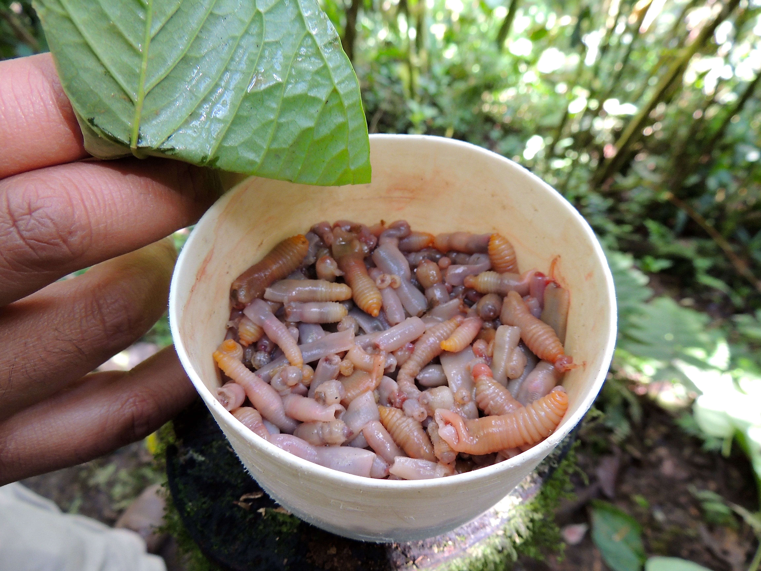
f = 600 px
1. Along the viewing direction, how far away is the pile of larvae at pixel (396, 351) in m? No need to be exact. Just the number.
0.14
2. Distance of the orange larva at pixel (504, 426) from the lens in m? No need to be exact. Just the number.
0.12
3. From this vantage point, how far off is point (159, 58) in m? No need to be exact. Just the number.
0.10
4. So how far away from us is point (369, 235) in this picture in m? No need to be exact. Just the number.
0.16
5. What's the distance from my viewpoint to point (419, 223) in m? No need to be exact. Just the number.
0.17
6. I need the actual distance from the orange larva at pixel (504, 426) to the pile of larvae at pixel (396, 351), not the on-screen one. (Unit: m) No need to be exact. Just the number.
0.03
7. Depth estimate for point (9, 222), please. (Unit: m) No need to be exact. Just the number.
0.10
